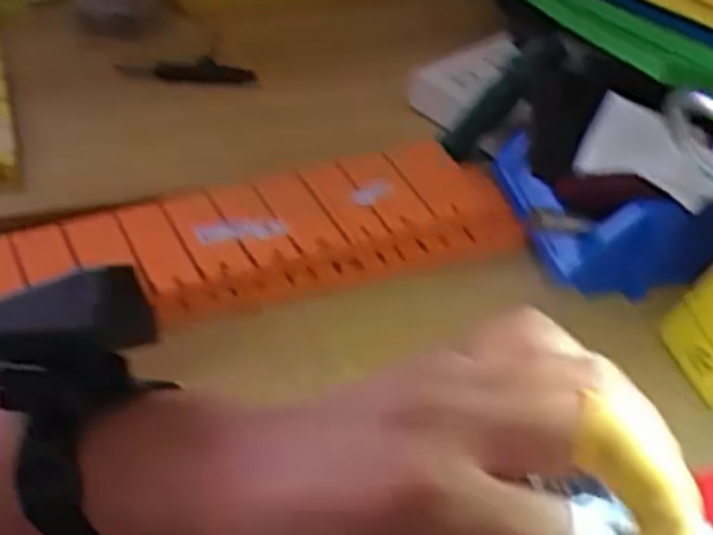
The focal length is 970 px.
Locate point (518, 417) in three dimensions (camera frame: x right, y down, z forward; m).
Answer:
(0.044, 0.041, 0.266)

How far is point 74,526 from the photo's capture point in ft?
1.077

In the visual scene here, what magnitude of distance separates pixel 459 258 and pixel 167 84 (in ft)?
0.976

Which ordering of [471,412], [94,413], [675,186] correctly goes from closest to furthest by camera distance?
1. [471,412]
2. [94,413]
3. [675,186]

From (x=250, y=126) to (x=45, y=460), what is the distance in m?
0.461

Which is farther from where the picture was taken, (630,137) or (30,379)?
(630,137)

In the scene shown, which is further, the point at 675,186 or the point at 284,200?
the point at 284,200

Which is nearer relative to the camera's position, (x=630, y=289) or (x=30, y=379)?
(x=30, y=379)

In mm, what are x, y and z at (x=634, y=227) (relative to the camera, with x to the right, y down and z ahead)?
(163, -23, 575)

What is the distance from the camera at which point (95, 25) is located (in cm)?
86.3

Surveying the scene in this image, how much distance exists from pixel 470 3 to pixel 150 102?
32.7cm

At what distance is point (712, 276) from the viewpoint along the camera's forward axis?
0.564 metres

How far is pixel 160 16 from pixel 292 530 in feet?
2.158

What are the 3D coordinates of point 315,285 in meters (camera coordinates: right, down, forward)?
(-0.026, 0.012, 0.610)

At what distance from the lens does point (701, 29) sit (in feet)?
2.113

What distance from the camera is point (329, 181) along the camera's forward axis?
0.658m

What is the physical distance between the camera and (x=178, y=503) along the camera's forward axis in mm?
294

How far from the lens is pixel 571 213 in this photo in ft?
1.950

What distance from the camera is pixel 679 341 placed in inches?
22.70

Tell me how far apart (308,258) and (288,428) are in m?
0.305

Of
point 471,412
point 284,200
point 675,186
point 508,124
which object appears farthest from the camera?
point 508,124

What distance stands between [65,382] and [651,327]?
38.5cm

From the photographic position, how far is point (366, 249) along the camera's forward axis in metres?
0.609
